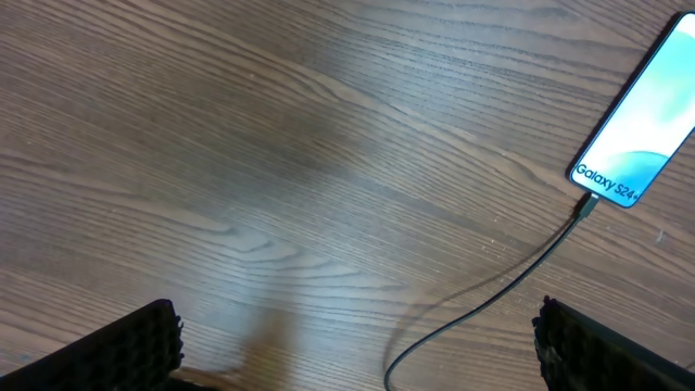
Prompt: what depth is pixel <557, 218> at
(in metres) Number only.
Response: 0.345

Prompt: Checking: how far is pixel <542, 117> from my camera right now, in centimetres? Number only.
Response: 31.2

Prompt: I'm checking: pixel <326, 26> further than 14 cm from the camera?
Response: yes

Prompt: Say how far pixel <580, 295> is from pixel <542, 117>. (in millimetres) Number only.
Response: 203

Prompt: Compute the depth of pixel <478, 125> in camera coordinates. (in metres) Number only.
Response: 0.313

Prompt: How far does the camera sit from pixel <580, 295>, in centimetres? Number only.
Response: 37.6

